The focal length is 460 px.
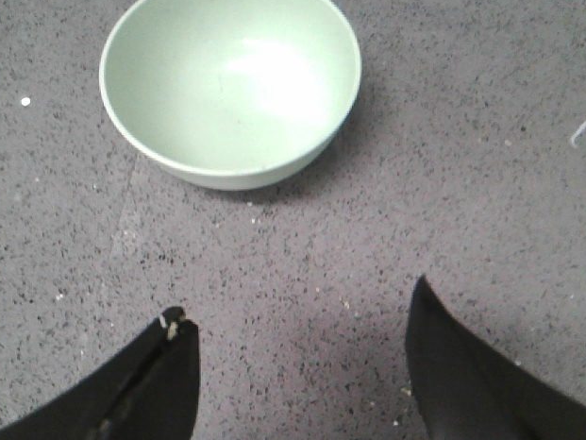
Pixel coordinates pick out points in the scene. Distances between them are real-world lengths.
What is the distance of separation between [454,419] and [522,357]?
0.581 ft

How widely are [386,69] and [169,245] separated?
0.183 m

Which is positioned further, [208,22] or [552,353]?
[208,22]

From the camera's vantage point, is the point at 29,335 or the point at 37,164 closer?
the point at 29,335

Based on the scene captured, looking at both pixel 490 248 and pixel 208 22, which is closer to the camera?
pixel 490 248

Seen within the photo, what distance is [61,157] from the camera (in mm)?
282

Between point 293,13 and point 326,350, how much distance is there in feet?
0.643

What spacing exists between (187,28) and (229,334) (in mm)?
184

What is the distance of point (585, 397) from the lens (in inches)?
9.11

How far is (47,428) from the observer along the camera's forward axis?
0.067 m

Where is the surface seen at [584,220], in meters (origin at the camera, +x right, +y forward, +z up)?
(0.167, 0.269, 0.000)

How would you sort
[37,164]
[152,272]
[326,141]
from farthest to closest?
[37,164] > [152,272] > [326,141]

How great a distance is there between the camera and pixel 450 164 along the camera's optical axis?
283 millimetres

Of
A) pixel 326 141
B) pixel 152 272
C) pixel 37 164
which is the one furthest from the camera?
pixel 37 164

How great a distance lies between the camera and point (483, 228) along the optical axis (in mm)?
267

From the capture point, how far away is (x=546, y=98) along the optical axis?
304 millimetres

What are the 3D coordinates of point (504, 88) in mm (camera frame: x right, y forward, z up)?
(139, 307, 87)

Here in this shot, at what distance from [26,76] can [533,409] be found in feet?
1.115

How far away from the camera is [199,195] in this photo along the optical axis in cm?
27.4

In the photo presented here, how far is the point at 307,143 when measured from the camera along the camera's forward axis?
284 millimetres

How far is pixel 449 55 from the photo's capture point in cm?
31.8

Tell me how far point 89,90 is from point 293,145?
0.459 ft

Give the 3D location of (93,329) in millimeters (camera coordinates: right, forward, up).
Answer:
(-103, 242, -56)
